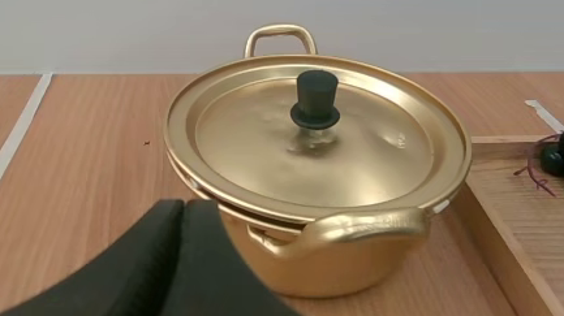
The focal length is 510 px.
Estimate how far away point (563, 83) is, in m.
0.490
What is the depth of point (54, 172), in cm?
36.0
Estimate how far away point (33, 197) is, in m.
0.337
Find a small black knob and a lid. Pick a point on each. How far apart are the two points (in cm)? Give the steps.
Small black knob: at (314, 113), depth ≈ 27.6 cm
Lid: at (293, 137), depth ≈ 27.1 cm
Gap in the image plane ≈ 1.7 cm
Depth gap = 27.6 - 27.1 = 0.5 cm
Straight-line distance = √(gap in the image plane² + depth gap²) = √(1.7² + 0.5²) = 1.8 cm
